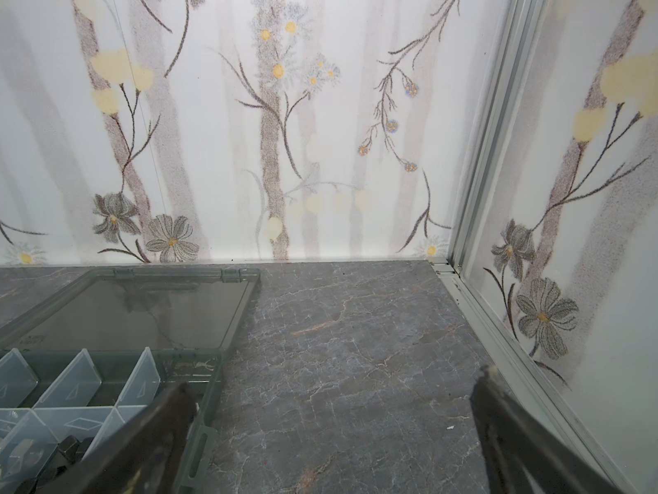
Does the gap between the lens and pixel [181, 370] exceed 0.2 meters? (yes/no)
Yes
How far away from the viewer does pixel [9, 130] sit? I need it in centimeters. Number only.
46.3
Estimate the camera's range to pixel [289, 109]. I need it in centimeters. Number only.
48.3
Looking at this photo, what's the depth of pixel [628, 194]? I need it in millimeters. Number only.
298
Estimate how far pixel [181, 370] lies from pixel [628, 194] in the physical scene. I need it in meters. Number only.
0.531
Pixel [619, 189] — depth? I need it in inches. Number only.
12.0
